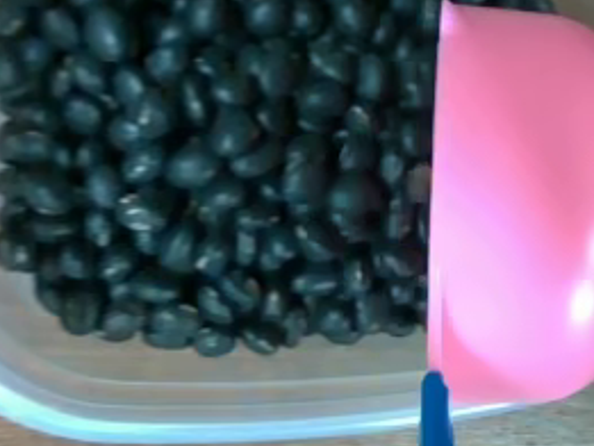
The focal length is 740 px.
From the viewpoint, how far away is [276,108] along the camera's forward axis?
16.2 cm

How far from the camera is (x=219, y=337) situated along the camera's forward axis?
0.548 feet

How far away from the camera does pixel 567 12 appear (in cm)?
17.7

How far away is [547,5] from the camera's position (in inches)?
6.90

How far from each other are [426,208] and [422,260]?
0.043ft

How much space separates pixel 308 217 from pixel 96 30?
0.055 meters

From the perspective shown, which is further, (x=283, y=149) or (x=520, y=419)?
(x=520, y=419)

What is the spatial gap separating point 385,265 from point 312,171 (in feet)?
0.090

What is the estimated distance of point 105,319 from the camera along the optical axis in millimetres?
165

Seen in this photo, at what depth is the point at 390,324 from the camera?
17.6 cm

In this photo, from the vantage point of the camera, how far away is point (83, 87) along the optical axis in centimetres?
16.1

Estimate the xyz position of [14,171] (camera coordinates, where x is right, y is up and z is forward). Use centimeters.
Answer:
(-5.5, 1.0, 16.1)

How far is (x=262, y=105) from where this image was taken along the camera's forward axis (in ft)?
0.529

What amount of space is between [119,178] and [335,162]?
0.045 m

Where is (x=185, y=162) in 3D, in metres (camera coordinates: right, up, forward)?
(-0.022, 0.012, 0.158)

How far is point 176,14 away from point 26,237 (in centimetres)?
5.5

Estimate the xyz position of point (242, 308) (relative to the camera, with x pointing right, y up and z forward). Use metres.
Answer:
(-0.011, -0.019, 0.166)

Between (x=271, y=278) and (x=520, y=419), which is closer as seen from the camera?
(x=271, y=278)

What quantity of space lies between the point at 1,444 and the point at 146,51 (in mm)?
122

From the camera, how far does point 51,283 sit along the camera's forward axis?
165 mm
